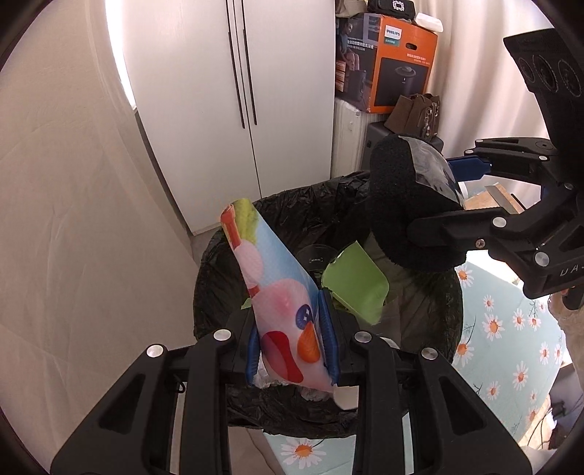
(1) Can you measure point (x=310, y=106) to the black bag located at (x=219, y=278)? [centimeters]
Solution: 112.7 centimeters
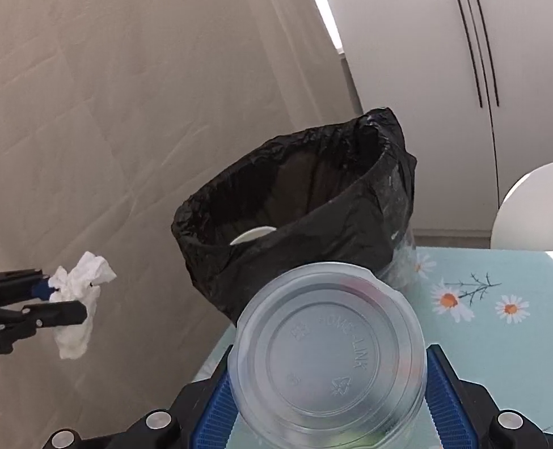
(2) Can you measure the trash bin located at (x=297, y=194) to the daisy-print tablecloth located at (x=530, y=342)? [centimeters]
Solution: 34.7 centimeters
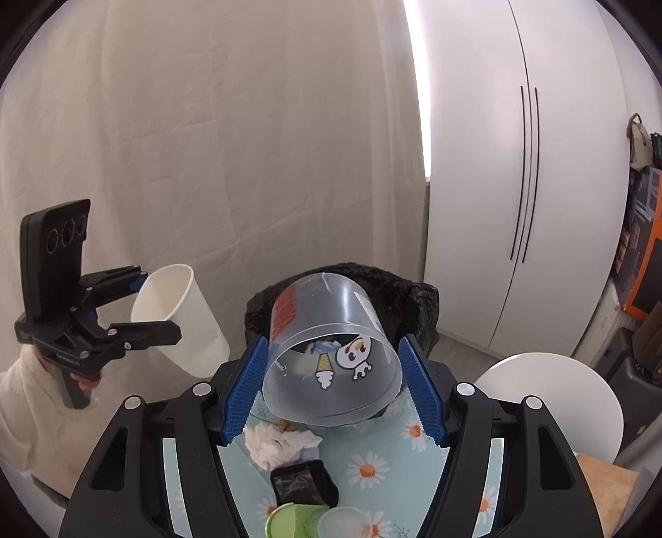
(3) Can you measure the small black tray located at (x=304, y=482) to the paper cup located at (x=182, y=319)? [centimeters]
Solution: 24.2 centimeters
